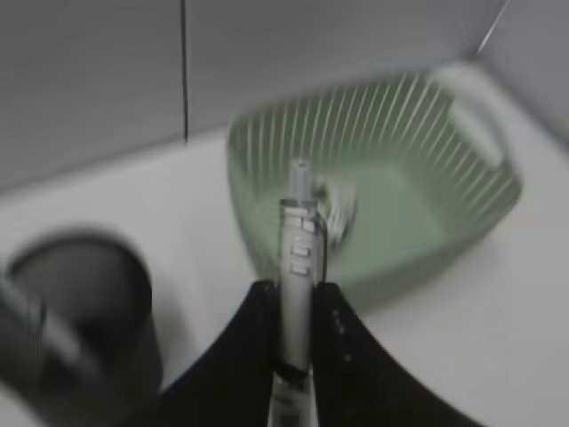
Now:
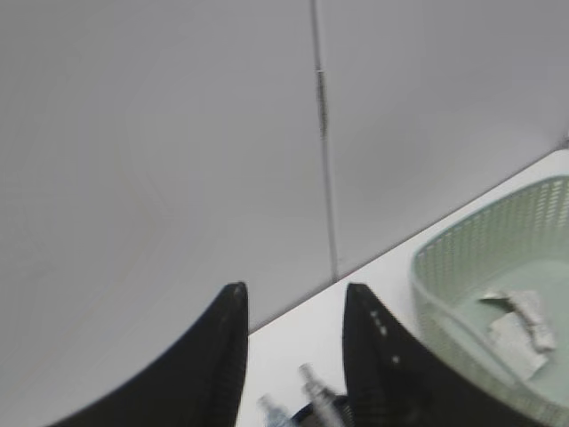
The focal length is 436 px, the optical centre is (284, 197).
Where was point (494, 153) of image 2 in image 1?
[386, 44]
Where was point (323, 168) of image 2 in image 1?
out of view
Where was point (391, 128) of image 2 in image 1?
out of view
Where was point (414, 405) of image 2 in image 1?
on the gripper
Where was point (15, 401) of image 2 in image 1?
out of view
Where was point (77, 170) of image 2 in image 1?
out of view
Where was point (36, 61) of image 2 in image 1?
out of view
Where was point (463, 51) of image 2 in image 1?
out of view
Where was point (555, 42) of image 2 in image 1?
out of view
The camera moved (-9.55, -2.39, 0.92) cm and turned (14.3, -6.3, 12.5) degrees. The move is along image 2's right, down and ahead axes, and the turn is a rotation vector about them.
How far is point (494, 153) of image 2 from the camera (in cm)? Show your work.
Match in image 1: (386, 44)
Lens distortion: small
Corrected for the turn = (386, 44) rotated by (-14.3, 6.3, -12.5) degrees = (407, 133)
Parallax in x = 407 - 494 = -87 px
Pixels from centre = 407 - 284 = 123 px
Depth = (focal length · move right - pixels from centre · move ahead) / parallax = (436 · (-9.55) - 123 · 0.92) / (-87) = (-4163.8 - 113.16) / (-87) = -4276.96 / (-87) = 49.2 cm
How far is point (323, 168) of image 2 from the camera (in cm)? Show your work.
Match in image 1: out of view, so can't triangulate
Depth ≈ 34.9 cm
